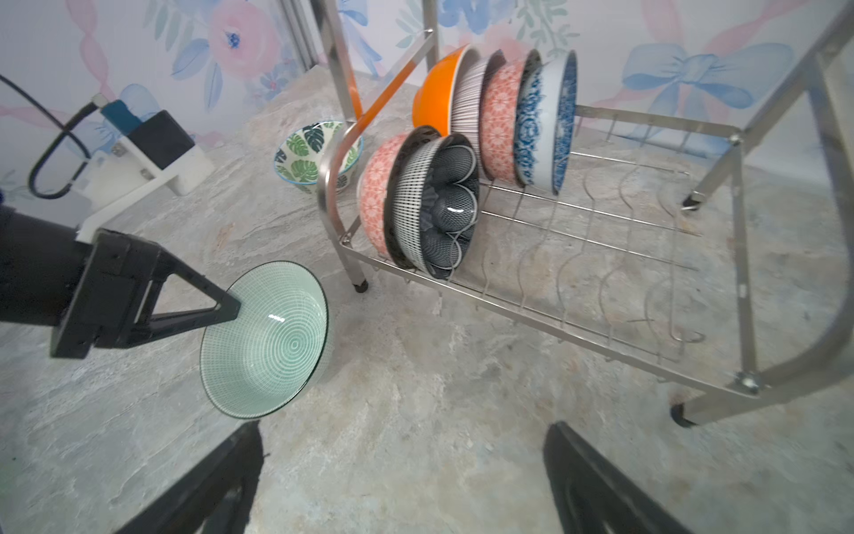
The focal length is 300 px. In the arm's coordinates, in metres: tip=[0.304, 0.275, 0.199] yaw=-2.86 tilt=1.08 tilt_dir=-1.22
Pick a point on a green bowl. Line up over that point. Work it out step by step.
Green bowl: pixel (265, 358)
Spot straight below the gripper: (430, 469)
Offset right in the image ≈ -0.136 m
Offset up in the image ≈ 0.077 m
Image right, in the arm's axes = (cos(yaw), sin(yaw)) = (cos(-2.86), sin(-2.86)) = (-0.961, -0.278)
Image up, in the arm's axes = (-sin(yaw), cos(yaw)) = (0.278, -0.961)
Move = offset right * image right + offset up * image up = -0.136 * (-0.961, -0.278) + 0.077 * (0.278, -0.961) = (0.152, -0.036) m
Goal = tip + move = (0.304, 0.275) + (0.152, -0.036) = (0.456, 0.239) m
Distance to move = sqrt(0.152^2 + (-0.036)^2) = 0.156 m
Lined up before the move (within 0.02 m)? 0.156 >= 0.02, so no
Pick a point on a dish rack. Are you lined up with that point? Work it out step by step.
Dish rack: pixel (618, 236)
Spot straight below the gripper: (430, 469)
Offset right in the image ≈ 0.223 m
Offset up in the image ≈ 0.202 m
Image right, in the arm's axes = (cos(yaw), sin(yaw)) = (cos(-2.86), sin(-2.86)) = (-0.961, -0.278)
Image up, in the arm's axes = (-sin(yaw), cos(yaw)) = (0.278, -0.961)
Move = offset right * image right + offset up * image up = 0.223 * (-0.961, -0.278) + 0.202 * (0.278, -0.961) = (-0.158, -0.256) m
Goal = tip + move = (0.304, 0.275) + (-0.158, -0.256) = (0.146, 0.019) m
Distance to move = sqrt((-0.158)^2 + (-0.256)^2) = 0.301 m
Lined up (within 0.02 m)? 0.301 >= 0.02, so no
